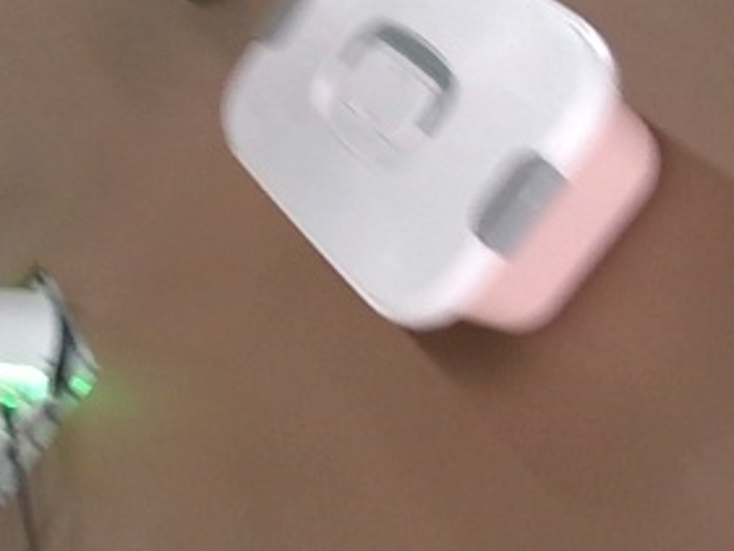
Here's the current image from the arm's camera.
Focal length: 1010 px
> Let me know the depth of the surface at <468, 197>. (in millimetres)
693
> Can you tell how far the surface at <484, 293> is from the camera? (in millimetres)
706
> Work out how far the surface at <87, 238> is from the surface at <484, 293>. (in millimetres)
709
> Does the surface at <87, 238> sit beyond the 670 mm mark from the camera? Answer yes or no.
yes
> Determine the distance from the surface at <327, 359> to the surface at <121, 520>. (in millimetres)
308
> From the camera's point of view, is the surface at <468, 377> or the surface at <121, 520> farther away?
surface at <121, 520>
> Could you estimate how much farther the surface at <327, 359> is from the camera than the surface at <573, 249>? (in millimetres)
198
